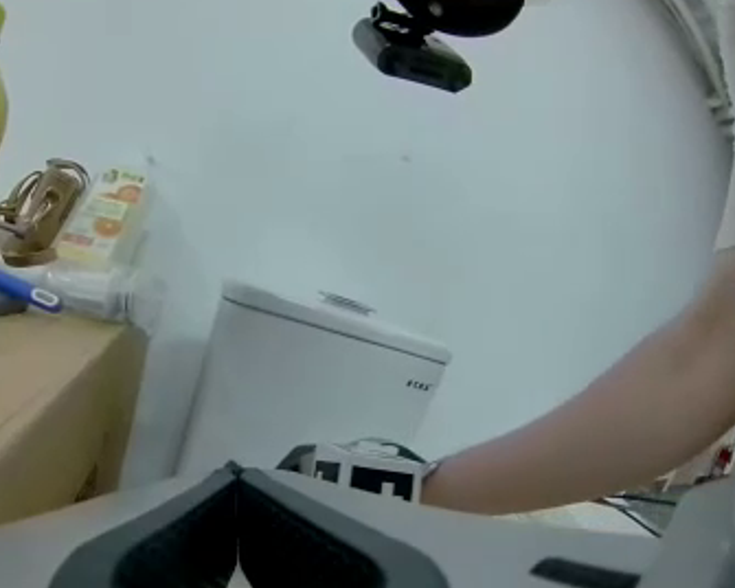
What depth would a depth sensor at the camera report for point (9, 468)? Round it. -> 7 cm.
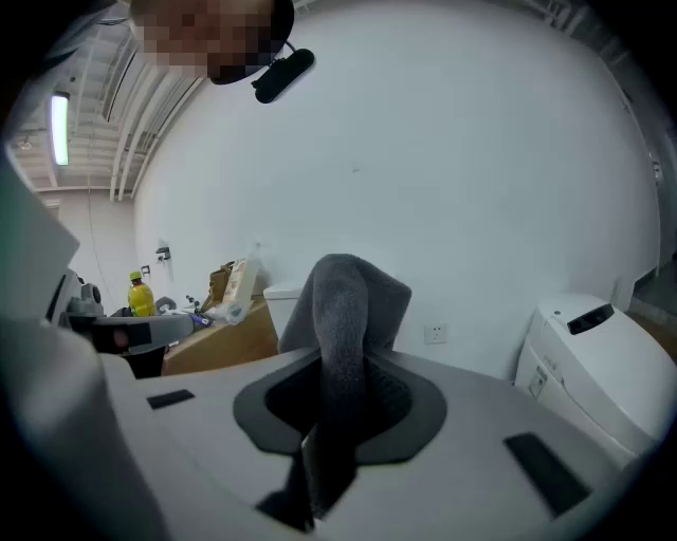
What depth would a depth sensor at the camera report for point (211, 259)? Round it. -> 86 cm.
